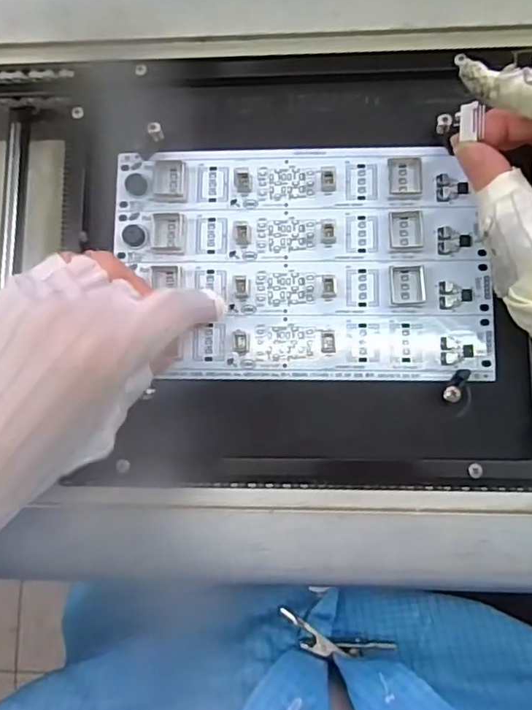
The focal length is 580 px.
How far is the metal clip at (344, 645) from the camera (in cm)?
30.9
